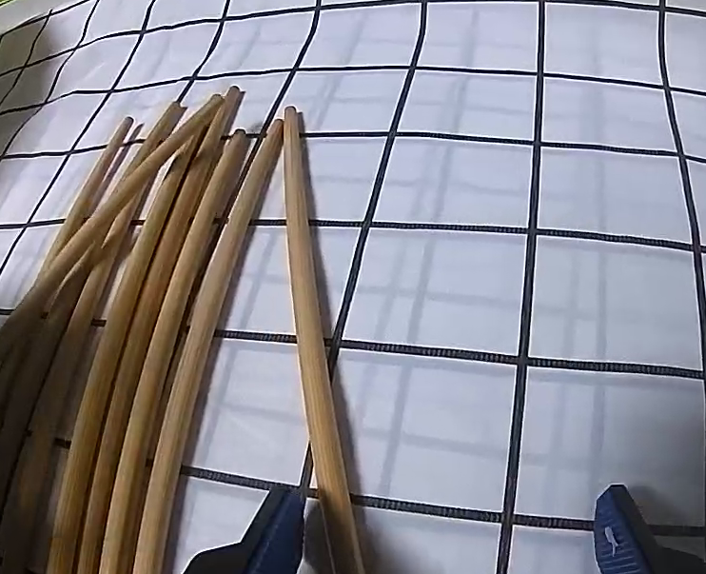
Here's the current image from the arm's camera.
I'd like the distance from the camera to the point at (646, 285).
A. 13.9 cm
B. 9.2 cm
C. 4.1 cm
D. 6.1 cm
A.
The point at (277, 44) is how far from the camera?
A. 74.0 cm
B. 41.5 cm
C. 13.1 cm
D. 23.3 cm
D.
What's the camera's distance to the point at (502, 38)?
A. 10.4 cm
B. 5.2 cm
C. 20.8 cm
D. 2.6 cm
C.
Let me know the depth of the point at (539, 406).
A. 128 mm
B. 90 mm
A.
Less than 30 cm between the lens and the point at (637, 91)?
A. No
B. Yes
B.
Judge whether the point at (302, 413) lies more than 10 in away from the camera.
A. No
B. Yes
A.
